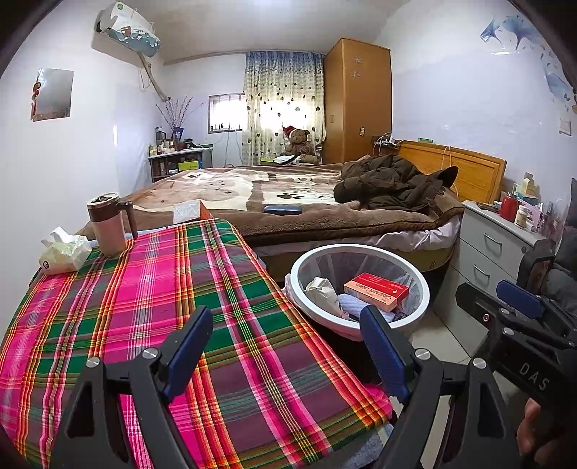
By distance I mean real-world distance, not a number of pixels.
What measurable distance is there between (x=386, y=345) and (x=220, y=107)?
3.03 m

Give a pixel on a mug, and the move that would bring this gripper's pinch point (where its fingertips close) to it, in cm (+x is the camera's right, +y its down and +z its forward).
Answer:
(106,225), offset (-39.2, -8.8, 23.9)

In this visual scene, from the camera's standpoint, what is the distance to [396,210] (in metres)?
0.81

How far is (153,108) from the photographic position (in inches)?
76.55

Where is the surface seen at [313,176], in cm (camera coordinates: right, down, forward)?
(20.8, -54.2, 157.3)

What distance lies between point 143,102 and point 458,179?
118.78 inches

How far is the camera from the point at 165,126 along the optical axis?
224.2 cm

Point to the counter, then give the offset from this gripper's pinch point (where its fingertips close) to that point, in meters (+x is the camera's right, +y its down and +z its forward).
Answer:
(119, 324), offset (-0.234, 0.071, 0.107)

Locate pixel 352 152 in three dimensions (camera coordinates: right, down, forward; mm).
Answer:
(656, -959, 1970)

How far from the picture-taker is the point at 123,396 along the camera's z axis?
0.482ft

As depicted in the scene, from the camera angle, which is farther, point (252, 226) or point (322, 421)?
point (252, 226)

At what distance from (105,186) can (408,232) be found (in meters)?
2.16

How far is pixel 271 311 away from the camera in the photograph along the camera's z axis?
289 mm

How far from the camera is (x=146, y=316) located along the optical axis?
0.858 ft

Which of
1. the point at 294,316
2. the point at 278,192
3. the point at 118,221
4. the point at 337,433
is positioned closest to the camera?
the point at 337,433

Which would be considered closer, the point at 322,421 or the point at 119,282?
the point at 322,421

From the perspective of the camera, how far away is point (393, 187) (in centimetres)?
89.5

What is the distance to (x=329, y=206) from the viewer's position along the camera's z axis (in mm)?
928

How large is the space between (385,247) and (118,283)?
81.7cm

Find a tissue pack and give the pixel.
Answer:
[63, 252]
